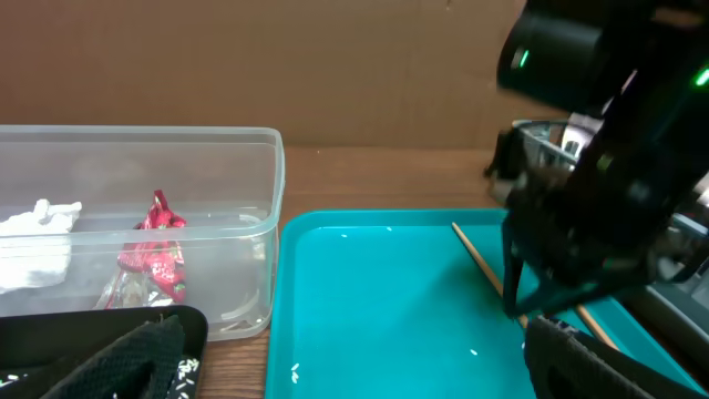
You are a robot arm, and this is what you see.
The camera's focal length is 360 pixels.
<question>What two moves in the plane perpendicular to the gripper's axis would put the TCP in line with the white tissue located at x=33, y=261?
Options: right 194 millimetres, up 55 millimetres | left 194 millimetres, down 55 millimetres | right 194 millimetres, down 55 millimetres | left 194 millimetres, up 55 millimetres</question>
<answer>left 194 millimetres, down 55 millimetres</answer>
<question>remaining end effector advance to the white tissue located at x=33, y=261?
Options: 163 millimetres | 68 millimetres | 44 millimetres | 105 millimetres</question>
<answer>105 millimetres</answer>
